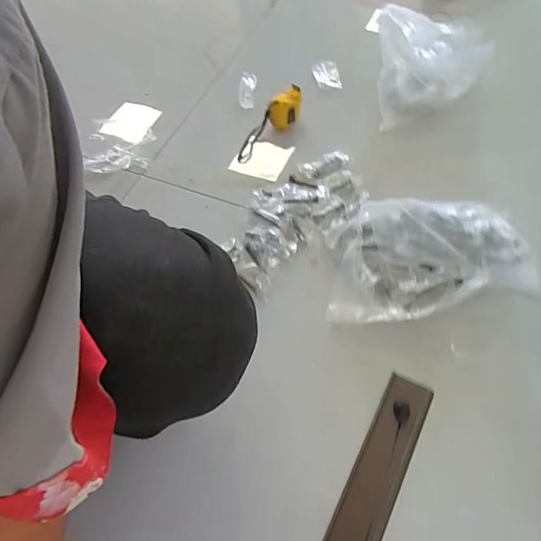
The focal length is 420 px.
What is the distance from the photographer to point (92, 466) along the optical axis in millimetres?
233

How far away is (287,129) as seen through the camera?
0.85 m

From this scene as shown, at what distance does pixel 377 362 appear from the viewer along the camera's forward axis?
0.59 metres

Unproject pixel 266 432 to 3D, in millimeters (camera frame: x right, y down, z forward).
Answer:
(-5, 209, 558)

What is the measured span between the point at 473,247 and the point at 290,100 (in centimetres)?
44.4

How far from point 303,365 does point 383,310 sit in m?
0.14

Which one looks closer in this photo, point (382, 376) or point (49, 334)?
point (49, 334)

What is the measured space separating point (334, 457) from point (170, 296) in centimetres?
38.0

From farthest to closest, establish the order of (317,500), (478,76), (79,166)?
(478,76) > (317,500) > (79,166)

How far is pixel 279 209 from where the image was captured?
0.74 m

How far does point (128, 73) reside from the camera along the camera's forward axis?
0.95 metres

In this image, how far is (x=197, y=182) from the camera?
805 mm

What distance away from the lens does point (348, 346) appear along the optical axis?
0.60 m

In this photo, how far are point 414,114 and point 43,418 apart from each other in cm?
82.1

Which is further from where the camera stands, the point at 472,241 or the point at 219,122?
the point at 219,122

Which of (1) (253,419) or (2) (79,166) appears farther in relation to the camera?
(1) (253,419)

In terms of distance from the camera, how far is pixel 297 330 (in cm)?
61.6

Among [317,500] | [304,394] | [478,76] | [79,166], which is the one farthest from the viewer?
[478,76]

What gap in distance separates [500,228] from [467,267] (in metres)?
0.07

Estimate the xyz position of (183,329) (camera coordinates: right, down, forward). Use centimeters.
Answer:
(-5.2, 3.5, 25.8)

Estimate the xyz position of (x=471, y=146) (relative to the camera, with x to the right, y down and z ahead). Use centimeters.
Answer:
(38.4, -23.6, 78.7)

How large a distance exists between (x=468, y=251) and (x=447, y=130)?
1.027 ft

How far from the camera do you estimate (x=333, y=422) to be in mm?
560
